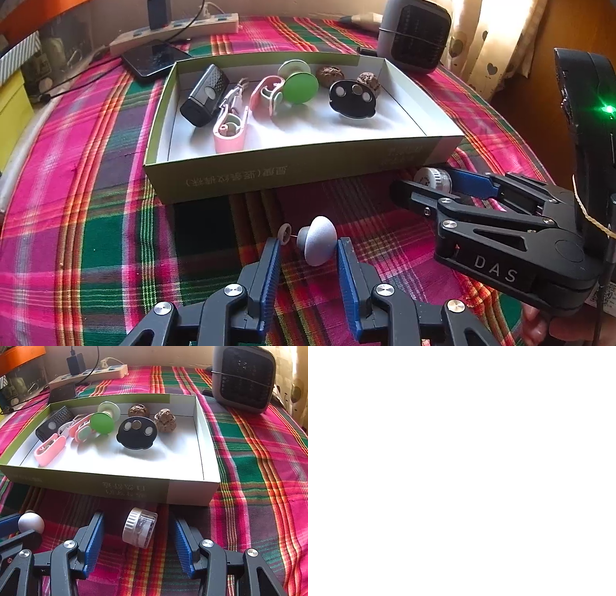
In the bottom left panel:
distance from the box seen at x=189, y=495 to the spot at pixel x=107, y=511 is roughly 7.1 cm
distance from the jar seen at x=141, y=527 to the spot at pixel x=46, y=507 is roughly 10.6 cm
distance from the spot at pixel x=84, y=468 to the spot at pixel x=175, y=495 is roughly 10.3 cm
